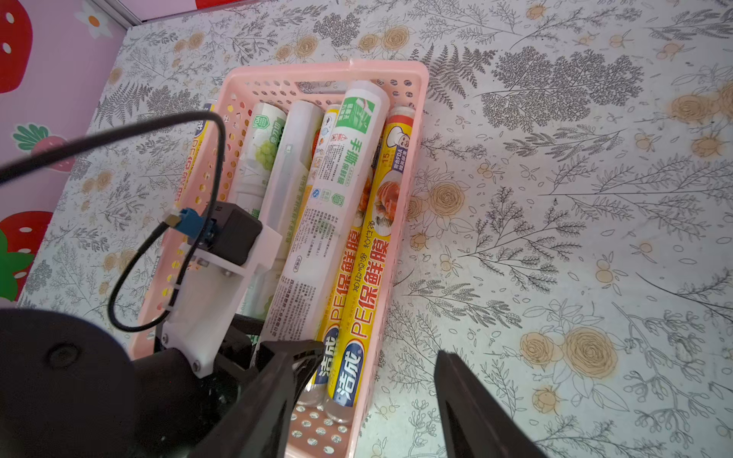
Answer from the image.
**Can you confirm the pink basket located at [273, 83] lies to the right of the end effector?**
No.

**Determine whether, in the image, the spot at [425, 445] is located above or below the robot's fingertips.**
In the image, the spot at [425, 445] is below the robot's fingertips.

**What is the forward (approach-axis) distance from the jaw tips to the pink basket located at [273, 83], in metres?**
The pink basket located at [273, 83] is 0.302 m ahead.

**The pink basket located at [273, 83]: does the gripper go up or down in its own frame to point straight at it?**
To aim directly at the pink basket located at [273, 83], the end effector must shift, in its own frame, up.

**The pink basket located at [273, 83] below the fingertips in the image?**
No.

